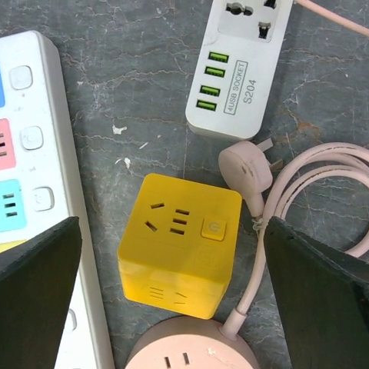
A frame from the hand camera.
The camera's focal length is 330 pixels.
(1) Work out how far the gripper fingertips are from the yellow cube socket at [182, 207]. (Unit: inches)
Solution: Distance is 1.4 inches.
